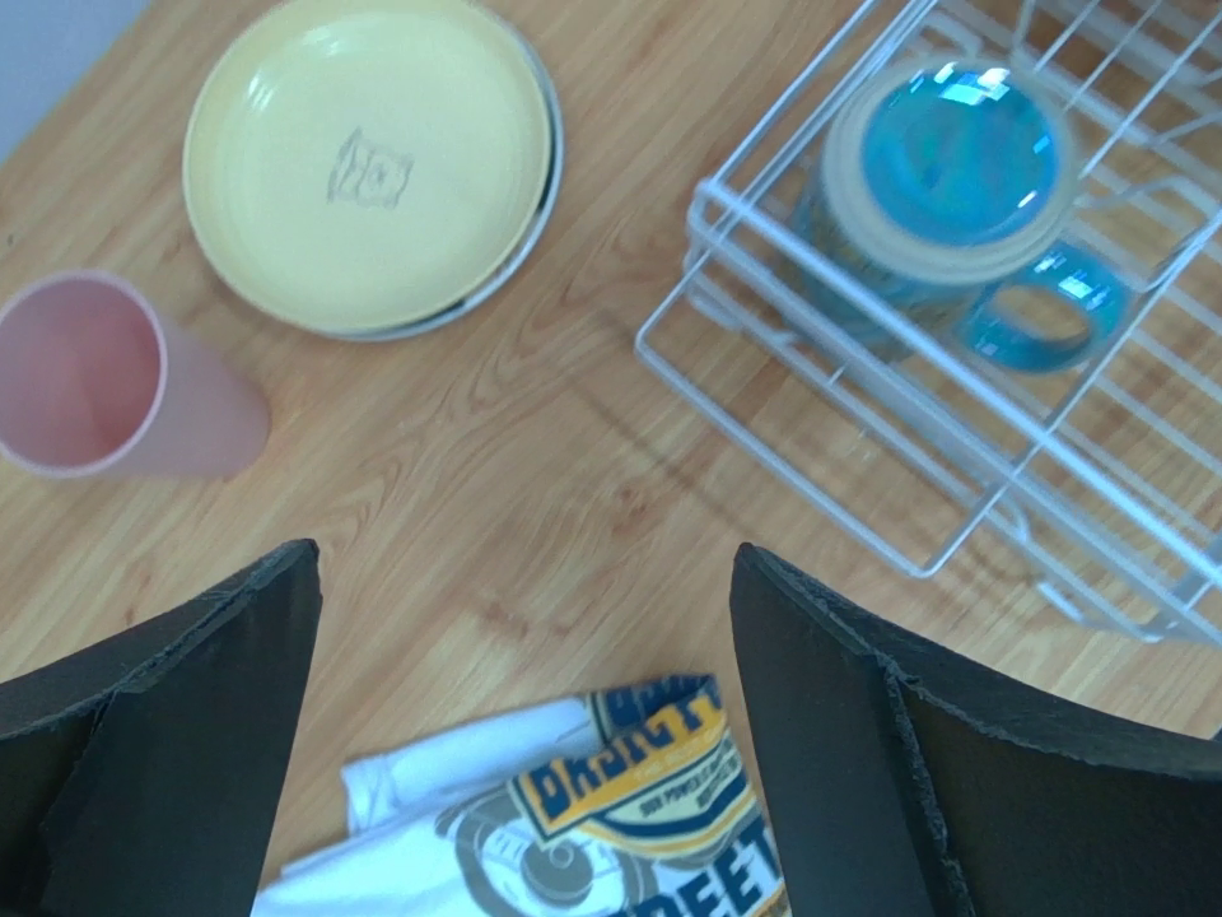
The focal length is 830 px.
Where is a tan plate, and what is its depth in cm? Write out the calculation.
Pixel: (367, 148)
Edge pixels: (183, 166), (549, 166)
Size in the image = 549 - 183 = 366 px
Physical size ~ 20.0 cm
Distance = focal length * physical size / size in the image = 830 * 20.0 / 366 = 45.4 cm
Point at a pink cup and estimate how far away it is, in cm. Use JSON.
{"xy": [106, 396], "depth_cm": 41.3}
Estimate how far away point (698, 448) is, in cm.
43.1
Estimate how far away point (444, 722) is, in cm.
43.0
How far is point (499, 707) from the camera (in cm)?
42.8
